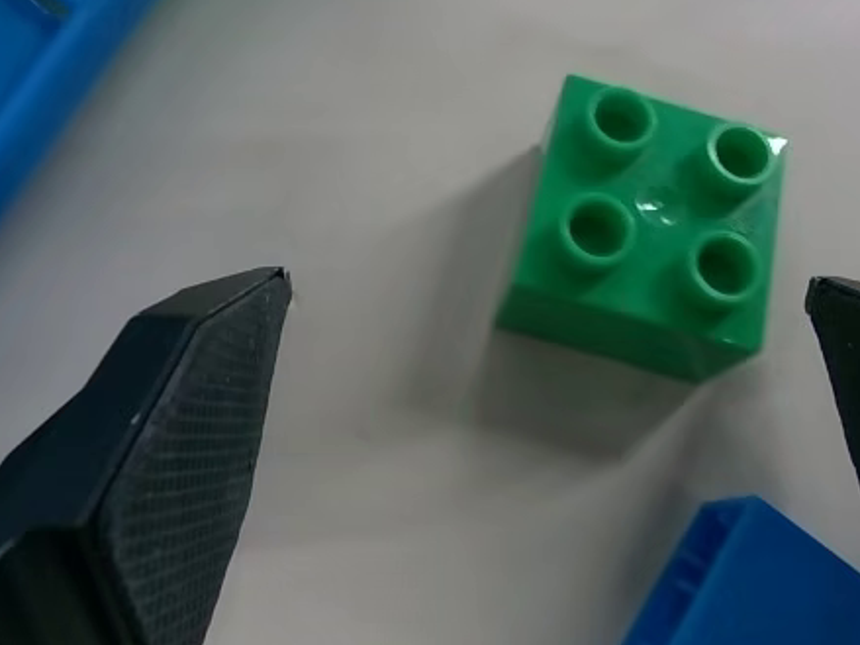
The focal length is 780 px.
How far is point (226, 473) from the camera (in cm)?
7.6
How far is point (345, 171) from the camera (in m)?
0.12
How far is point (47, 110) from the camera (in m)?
0.09
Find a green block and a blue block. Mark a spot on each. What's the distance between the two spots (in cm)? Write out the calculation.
Green block: pixel (653, 220), depth: about 10.3 cm
Blue block: pixel (731, 628), depth: about 9.1 cm
Gap in the image plane: about 4.9 cm
Depth gap = 10.3 - 9.1 = 1.2 cm
Straight-line distance = sqrt(gap in the image plane^2 + depth gap^2) = sqrt(4.9^2 + 1.2^2) = 5.0 cm
